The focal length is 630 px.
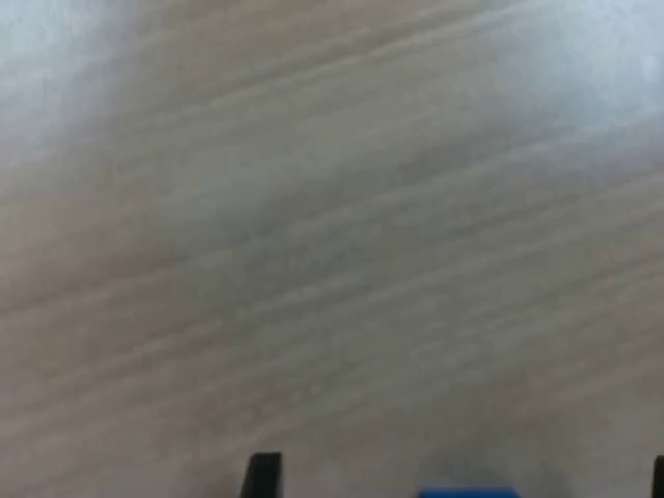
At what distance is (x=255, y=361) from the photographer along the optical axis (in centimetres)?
16.4

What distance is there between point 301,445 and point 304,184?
0.068 m

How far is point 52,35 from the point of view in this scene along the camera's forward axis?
0.158 m

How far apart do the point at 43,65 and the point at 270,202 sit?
0.065 m

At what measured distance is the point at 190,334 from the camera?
162 millimetres

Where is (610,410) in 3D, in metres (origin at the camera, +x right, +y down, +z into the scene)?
(0.075, 0.043, 0.173)

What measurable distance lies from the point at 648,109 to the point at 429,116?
0.060 metres

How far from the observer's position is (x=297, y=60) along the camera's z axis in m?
0.164

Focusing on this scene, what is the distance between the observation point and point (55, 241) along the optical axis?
0.521 ft

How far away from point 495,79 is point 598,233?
5.0cm

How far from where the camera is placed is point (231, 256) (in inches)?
6.41

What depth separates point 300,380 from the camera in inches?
6.49

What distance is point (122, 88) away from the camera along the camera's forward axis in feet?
0.524

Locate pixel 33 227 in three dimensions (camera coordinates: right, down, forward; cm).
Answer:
(-7.4, -0.6, 15.8)

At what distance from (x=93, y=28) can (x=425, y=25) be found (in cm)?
8.4

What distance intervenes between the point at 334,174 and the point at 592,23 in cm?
8.0

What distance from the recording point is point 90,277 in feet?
0.524

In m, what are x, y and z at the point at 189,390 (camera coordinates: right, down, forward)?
(-0.036, 0.036, 0.162)
